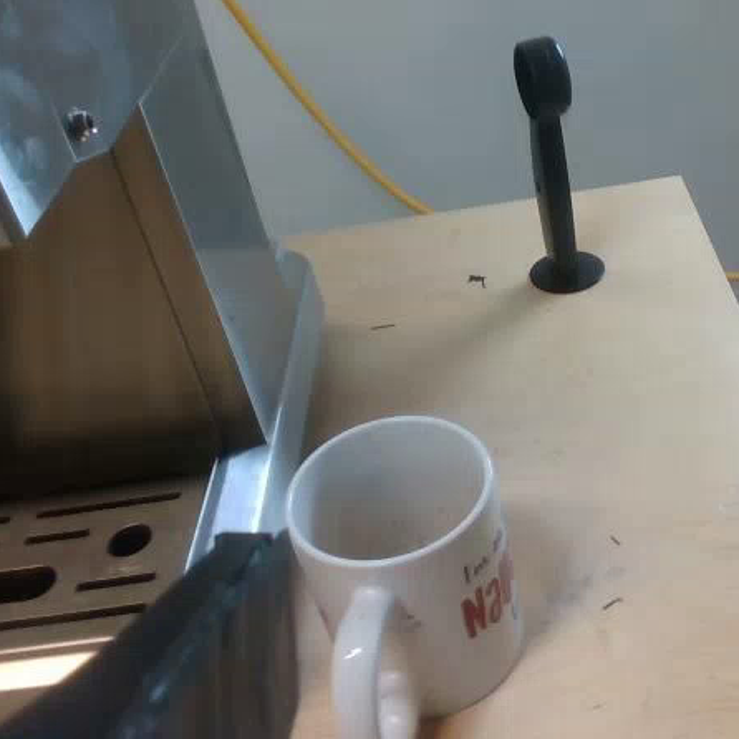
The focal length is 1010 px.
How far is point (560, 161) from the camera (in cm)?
61.3
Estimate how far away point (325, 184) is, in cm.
124.2
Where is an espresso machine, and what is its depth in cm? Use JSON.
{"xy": [140, 333], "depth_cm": 45.6}
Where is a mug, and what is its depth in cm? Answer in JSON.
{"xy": [393, 507], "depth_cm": 44.3}
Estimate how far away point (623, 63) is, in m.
1.154
